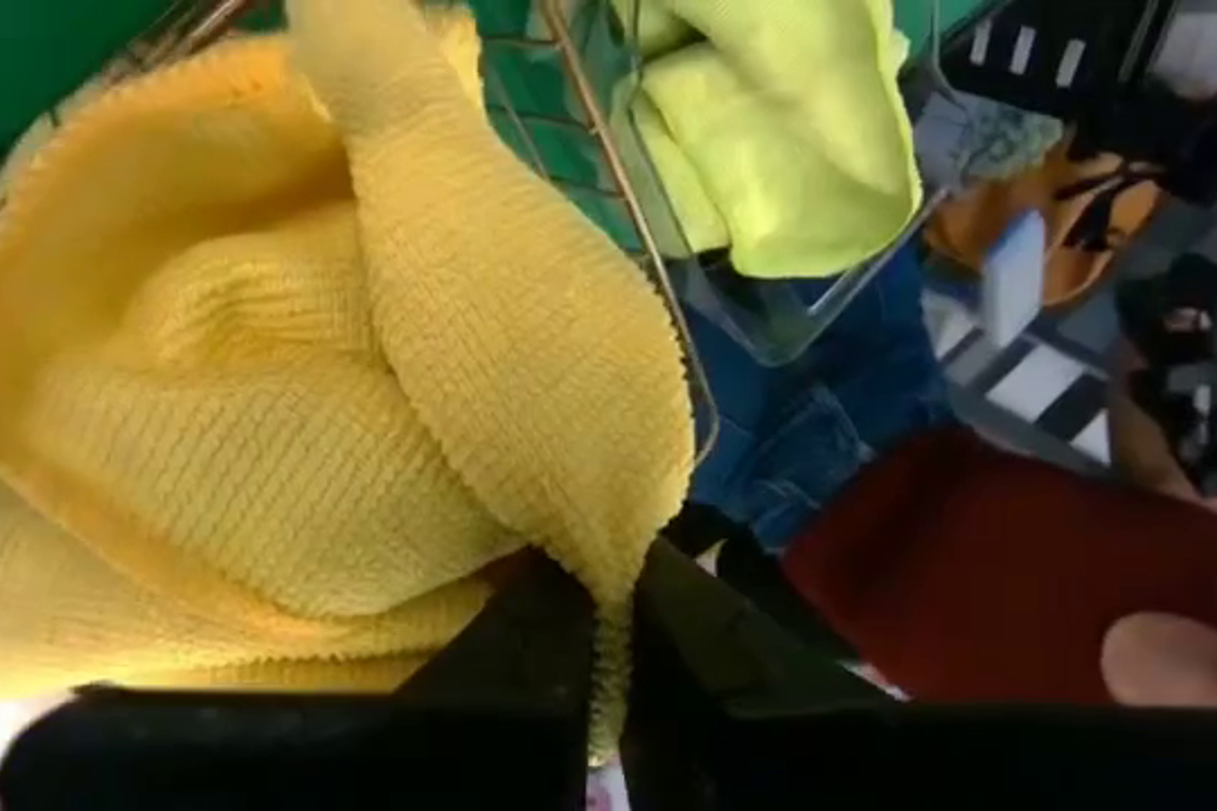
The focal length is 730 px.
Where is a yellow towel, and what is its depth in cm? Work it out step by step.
Pixel: (776, 100)
Opposite edges: (643, 138), (911, 138)
Span in the image = 911 - 643 = 268 px
Physical span ≈ 12.1 cm
Depth = focal length * physical span / span in the image = 730 * 12.1 / 268 = 33.0 cm
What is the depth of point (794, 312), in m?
0.41
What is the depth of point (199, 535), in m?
0.10
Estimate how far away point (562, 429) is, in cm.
9.2
